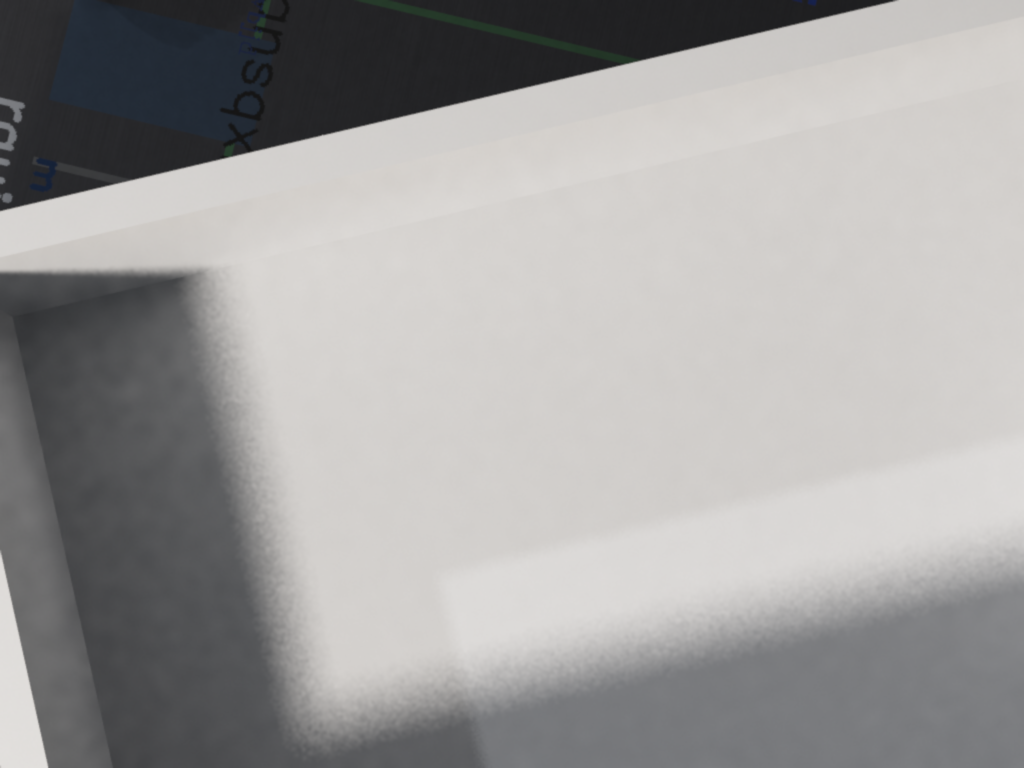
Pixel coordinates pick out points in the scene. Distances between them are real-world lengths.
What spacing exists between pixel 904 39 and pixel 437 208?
10.2 cm

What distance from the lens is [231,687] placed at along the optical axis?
0.505m

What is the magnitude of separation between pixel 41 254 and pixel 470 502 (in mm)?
103

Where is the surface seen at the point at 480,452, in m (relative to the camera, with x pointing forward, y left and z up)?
(0.509, 0.006, -0.013)

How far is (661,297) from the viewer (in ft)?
1.679

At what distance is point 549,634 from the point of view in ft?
1.659

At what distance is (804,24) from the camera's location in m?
0.449

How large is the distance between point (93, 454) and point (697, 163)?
0.132m

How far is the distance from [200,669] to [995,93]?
0.193 metres

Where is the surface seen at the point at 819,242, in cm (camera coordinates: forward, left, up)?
(51.3, -6.1, 2.8)

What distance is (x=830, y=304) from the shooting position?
0.512 metres

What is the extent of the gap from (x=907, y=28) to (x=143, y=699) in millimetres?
194

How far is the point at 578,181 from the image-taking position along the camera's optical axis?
511 mm

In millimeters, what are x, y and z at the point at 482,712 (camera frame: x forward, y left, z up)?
(504, 6, -64)

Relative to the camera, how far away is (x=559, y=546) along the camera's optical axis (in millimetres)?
507

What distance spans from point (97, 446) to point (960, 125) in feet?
0.595

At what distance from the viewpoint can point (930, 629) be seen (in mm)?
506

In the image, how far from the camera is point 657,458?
509mm
